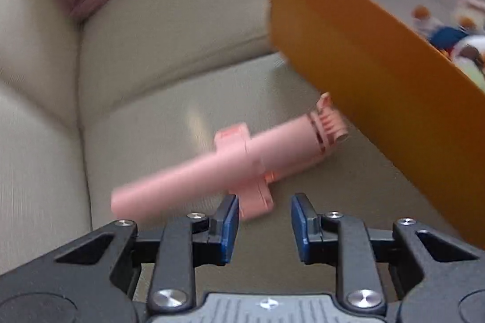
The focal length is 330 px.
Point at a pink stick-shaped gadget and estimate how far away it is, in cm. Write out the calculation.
Location: (231, 167)
Edges: (164, 216), (342, 116)
Apparent span = sqrt((342 - 164)^2 + (216 - 116)^2) = 204 px
Physical span: about 14.7 cm
Distance from the camera = focal length * physical span / apparent span = 330 * 14.7 / 204 = 23.8 cm
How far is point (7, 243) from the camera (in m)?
0.152
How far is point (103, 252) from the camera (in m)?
0.081
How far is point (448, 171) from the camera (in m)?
0.194
